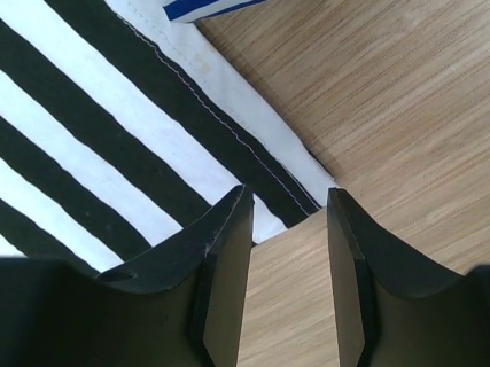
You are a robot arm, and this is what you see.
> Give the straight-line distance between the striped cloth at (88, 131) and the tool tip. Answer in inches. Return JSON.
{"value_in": 3.7}
